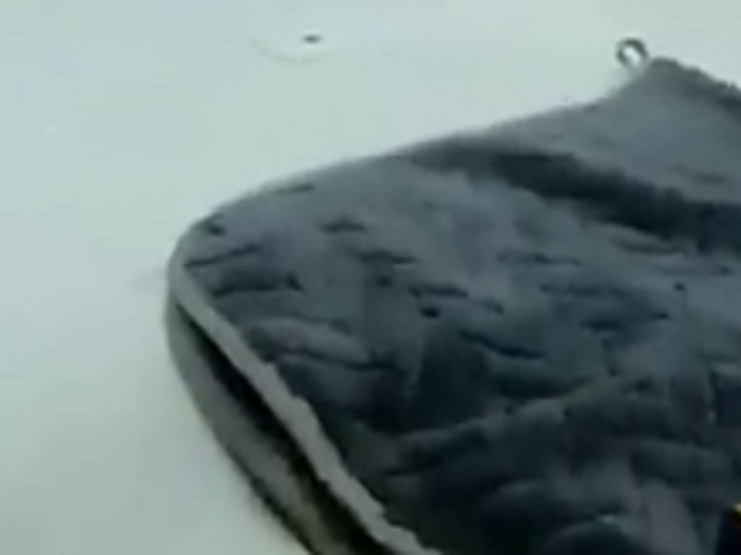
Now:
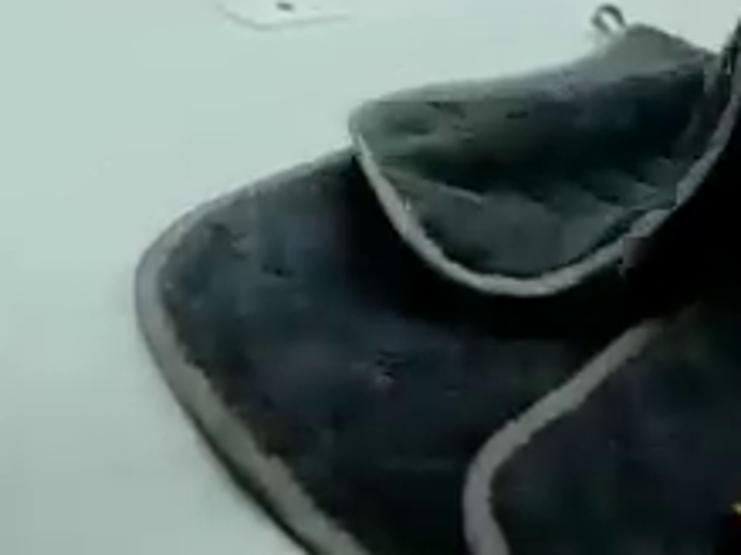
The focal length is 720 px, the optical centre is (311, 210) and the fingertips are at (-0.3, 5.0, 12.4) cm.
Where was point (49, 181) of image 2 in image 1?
[73, 198]
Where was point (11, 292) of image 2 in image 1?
[33, 306]
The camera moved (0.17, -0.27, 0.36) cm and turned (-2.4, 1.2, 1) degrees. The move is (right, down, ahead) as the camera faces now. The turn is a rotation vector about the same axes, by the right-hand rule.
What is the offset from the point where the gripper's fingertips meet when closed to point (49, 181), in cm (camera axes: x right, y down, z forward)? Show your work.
Match in image 1: (73, 198)
Lens distortion: small
Corrected for the turn = (73, 198) rotated by (2.4, -1.2, -1) degrees = (55, 172)
Disparity in y = 172 - 181 = -9 px, too small to triangulate
Depth ≈ 24.4 cm
Right of the camera ≈ -9.3 cm
Down from the camera ≈ -1.1 cm
From the fingertips = (right, down, depth) - fingertips = (-9.3, -1.1, 24.4) - (-0.3, 5.0, 12.4) = (-9.0, -6.1, 12.0) cm
Between the fingers? no
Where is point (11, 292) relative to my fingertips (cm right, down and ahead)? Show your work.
Match in image 1: (33, 306)
Lens distortion: large, but it has little effect on this depth
Corrected for the turn = (33, 306) rotated by (2.4, -1.2, -1) degrees = (18, 281)
Disparity in y = 281 - 292 = -11 px
Pixels from centre = 281 - 210 = 71 px
Depth = (focal length · move down - pixels from centre · move ahead) / disparity = (720 · (-0.27) - 71 · 0.36) / (-11) = (-194.4 - 25.56) / (-11) = -219.96 / (-11) = 20.0 cm
Right of the camera ≈ -8.9 cm
Down from the camera ≈ 2.4 cm
From the fingertips = (right, down, depth) - fingertips = (-8.9, 2.4, 20.0) - (-0.3, 5.0, 12.4) = (-8.6, -2.6, 7.6) cm
Between the fingers? no
